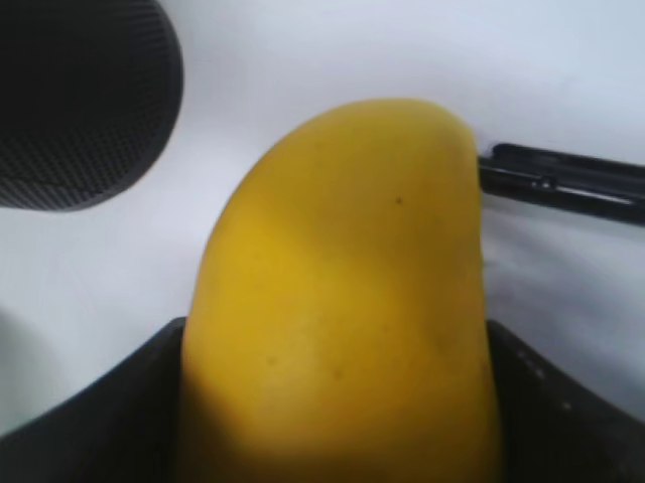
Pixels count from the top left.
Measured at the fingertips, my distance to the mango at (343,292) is 0.05 m.
